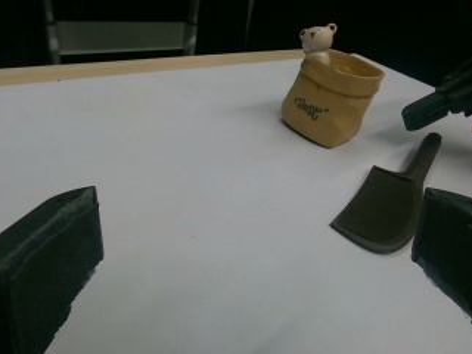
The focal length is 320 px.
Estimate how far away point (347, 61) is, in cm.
33.6
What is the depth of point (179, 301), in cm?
16.9
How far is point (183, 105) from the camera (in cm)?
34.4
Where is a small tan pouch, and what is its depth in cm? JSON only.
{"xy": [334, 90], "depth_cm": 29.4}
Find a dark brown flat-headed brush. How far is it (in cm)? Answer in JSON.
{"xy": [375, 221], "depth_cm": 24.0}
